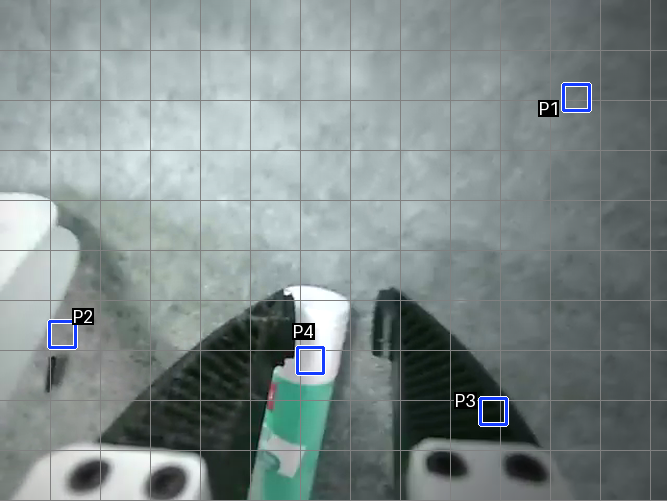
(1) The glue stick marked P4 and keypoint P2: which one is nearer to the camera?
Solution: glue stick marked P4
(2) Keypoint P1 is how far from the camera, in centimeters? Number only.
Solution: 12.3
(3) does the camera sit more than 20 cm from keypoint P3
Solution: no
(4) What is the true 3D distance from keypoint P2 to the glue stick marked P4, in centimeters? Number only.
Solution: 8.5
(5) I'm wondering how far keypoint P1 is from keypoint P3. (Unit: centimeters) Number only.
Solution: 8.4
